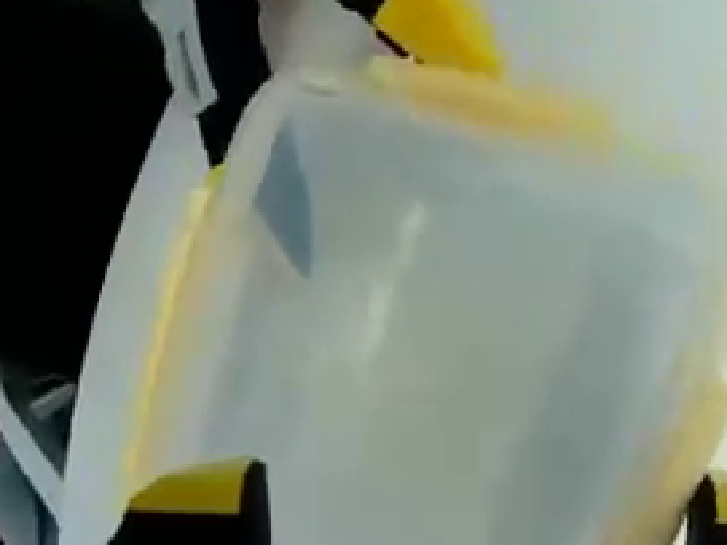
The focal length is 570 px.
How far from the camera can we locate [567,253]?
18.7 cm

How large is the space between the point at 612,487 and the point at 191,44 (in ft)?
0.723

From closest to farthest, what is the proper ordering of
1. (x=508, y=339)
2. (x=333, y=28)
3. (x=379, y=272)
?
1. (x=508, y=339)
2. (x=379, y=272)
3. (x=333, y=28)

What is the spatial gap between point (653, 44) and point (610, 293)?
0.097 m

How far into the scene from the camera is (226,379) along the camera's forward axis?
0.816 ft

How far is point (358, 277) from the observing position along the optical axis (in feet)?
0.734

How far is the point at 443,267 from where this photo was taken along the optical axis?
20.8 cm

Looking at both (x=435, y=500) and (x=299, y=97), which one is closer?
(x=299, y=97)

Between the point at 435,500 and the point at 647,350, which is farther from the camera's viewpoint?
the point at 435,500

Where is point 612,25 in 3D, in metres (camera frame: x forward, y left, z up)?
(0.188, -0.094, 0.095)

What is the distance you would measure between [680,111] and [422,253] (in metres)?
0.109

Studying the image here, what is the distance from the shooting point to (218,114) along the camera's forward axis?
0.659ft

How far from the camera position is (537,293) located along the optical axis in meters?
0.190

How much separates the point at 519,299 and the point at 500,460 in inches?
2.28

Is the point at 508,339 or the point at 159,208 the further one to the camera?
the point at 159,208

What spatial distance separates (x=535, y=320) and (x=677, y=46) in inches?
4.58

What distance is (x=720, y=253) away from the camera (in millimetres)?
162

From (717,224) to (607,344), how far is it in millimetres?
56

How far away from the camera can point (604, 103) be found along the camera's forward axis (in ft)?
0.612

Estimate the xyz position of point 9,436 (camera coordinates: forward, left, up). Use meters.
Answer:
(0.498, 0.381, -0.175)

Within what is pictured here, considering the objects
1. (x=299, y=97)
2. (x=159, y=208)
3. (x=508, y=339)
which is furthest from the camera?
(x=159, y=208)

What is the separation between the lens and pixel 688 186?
0.556ft

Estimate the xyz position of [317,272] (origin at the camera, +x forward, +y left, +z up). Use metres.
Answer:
(0.232, 0.019, 0.000)
